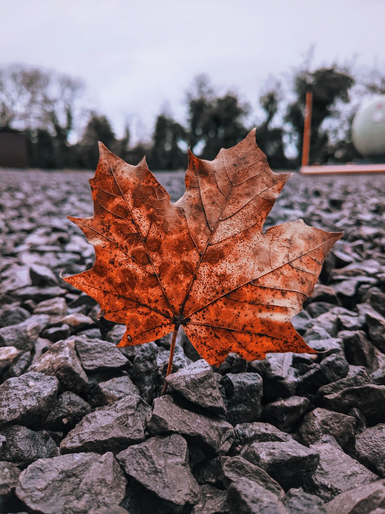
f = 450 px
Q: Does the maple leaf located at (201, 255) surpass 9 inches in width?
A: no
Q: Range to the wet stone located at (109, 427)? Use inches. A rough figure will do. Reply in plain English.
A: 8 inches from the camera.
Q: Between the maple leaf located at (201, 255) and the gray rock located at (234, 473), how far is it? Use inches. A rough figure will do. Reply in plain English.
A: Approximately 4 inches.
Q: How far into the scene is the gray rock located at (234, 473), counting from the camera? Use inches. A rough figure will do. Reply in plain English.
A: Somewhere near 7 inches.
